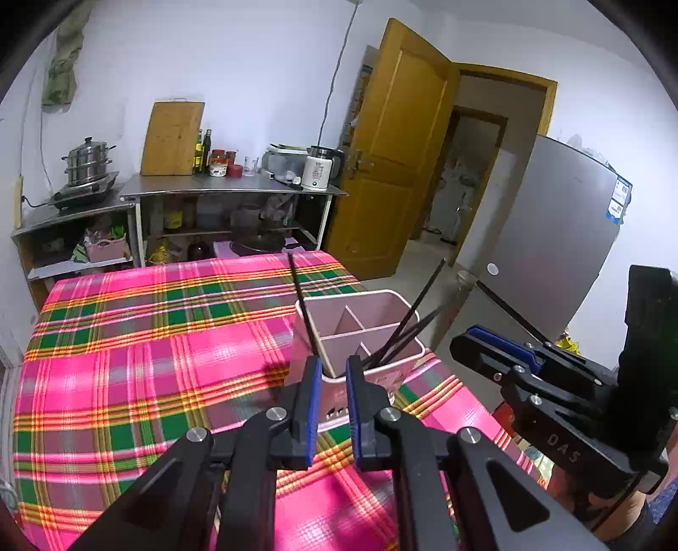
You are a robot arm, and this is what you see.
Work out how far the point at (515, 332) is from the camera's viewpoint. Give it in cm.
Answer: The point at (515, 332) sits about 94.2 centimeters away.
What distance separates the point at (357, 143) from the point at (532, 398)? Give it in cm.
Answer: Best guess: 159.4 centimeters.
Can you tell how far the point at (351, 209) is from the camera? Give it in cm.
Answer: Somewhere near 162.2 centimeters.
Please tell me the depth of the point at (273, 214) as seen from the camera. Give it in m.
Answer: I'd estimate 1.558 meters.
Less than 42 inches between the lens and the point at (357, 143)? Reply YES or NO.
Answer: NO.
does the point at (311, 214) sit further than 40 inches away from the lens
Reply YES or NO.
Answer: YES.
